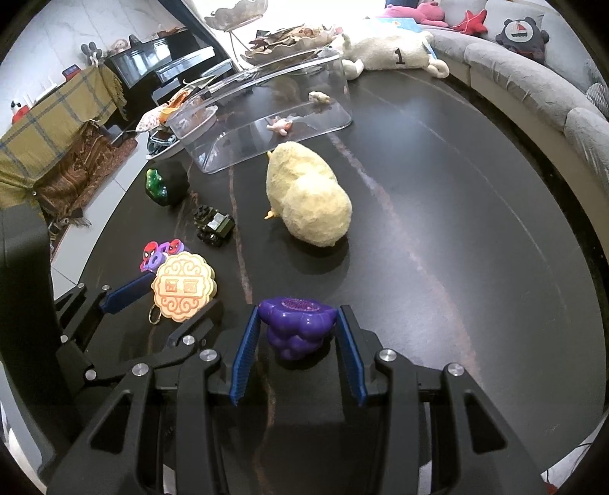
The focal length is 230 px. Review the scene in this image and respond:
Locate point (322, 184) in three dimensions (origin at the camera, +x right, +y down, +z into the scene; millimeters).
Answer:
(14, -36, 130)

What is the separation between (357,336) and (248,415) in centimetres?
9.0

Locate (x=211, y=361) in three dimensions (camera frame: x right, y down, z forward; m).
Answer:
(-0.031, 0.040, 0.072)

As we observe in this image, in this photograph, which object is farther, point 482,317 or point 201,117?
point 201,117

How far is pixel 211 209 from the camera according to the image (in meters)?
0.19

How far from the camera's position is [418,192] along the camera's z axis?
0.17m

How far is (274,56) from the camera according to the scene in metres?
0.43

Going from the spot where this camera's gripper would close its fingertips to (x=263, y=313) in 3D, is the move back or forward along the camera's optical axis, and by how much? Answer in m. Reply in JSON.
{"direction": "back", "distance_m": 0.018}

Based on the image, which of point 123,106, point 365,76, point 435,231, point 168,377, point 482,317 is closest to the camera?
point 168,377

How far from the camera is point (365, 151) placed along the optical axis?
0.22 meters

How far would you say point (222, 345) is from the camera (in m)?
0.09

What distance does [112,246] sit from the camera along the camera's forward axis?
11.85 inches

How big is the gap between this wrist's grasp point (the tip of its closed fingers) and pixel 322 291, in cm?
2.7

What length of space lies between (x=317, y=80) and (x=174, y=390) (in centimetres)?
28.1

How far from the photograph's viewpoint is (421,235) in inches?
5.88

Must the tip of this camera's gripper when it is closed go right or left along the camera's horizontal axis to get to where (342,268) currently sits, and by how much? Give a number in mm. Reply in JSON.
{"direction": "right", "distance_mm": 29}

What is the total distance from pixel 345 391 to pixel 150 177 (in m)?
0.30

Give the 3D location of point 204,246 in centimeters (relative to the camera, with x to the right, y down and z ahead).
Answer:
(-9.0, -0.2, 21.3)

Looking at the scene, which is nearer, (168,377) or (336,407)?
(168,377)

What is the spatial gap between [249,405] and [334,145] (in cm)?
25.6

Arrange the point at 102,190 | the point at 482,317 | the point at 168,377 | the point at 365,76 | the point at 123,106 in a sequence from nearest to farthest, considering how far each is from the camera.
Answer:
1. the point at 168,377
2. the point at 482,317
3. the point at 365,76
4. the point at 102,190
5. the point at 123,106

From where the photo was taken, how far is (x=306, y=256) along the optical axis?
170 mm

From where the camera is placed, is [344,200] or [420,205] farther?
[420,205]

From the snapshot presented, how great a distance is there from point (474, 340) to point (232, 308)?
16.3 centimetres

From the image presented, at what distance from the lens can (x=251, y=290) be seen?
167 millimetres

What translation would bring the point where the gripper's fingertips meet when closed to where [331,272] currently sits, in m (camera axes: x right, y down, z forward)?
(0.021, -0.020, 0.027)

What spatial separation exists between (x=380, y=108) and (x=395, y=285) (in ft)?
0.87
